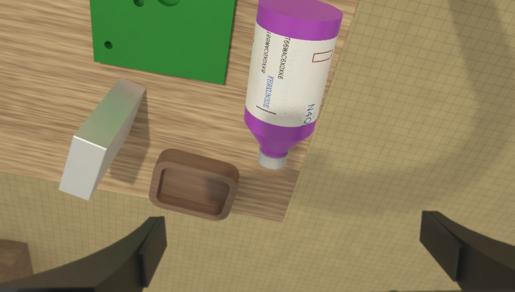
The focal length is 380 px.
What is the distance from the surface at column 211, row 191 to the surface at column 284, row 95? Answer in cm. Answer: Around 18.8 cm.
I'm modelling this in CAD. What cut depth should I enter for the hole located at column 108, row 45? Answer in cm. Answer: Around 1.0 cm.
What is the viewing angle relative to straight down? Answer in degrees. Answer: Around 34 degrees.
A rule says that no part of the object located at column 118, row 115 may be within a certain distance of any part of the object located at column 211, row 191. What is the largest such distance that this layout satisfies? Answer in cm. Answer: Around 4.1 cm.
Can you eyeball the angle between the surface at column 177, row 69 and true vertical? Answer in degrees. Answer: Around 90 degrees.
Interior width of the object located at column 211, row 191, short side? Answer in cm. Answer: Around 5.4 cm.
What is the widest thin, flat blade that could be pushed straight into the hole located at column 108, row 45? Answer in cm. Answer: Around 0.8 cm.
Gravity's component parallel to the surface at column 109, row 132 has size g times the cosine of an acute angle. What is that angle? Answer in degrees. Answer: Around 0 degrees.
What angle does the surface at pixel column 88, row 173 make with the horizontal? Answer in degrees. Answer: Around 0 degrees.
